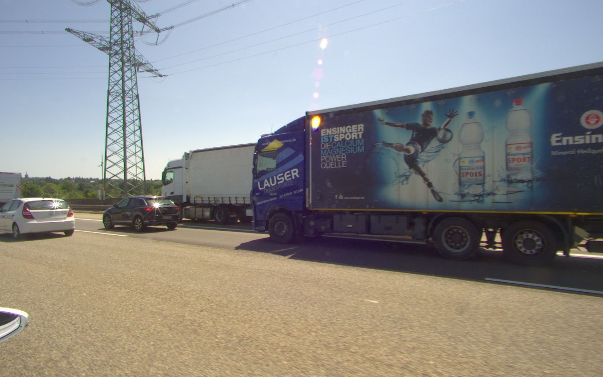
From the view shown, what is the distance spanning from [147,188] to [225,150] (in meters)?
70.3

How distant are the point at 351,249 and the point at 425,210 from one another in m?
2.30

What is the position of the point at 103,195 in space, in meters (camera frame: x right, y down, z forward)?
(-20.49, 0.10, 31.79)

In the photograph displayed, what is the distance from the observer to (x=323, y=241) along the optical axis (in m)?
10.5

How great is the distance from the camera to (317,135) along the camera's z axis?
915cm

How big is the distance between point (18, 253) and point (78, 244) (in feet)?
5.63

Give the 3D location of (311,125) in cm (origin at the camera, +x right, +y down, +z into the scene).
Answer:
(28, -199, 928)

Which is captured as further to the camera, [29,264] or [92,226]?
[92,226]

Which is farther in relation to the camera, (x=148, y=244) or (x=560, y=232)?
(x=148, y=244)

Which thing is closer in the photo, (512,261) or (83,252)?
(512,261)

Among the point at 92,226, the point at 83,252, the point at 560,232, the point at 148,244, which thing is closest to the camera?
the point at 560,232

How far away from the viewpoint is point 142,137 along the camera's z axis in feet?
251

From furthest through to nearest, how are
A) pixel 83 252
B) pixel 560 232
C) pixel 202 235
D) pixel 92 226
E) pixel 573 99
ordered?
pixel 92 226 → pixel 202 235 → pixel 83 252 → pixel 560 232 → pixel 573 99

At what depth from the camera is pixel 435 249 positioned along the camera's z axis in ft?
28.9

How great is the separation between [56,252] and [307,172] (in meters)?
7.27

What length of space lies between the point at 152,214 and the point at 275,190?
6525mm

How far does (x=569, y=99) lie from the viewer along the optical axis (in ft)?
20.2

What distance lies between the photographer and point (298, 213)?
9654 mm

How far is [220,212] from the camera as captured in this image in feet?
54.6

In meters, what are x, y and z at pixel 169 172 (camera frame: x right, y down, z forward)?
(-7.96, -1.23, 18.54)

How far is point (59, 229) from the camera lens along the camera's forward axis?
11.6 meters

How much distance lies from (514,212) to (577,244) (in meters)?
1.23

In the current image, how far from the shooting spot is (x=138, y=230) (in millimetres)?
13298
